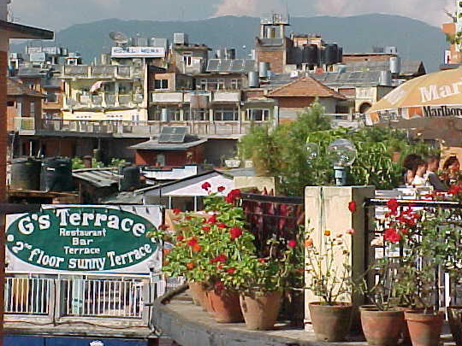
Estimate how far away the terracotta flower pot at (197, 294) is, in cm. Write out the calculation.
Edges: (197, 282), (197, 305)
True size ≈ 22.1 cm
Apparent size = 305 − 282 = 23 px
Focal length ≈ 1100 px
Distance = focal length × true size / apparent size = 1100 × 22.1 / 23 = 1057.0 cm
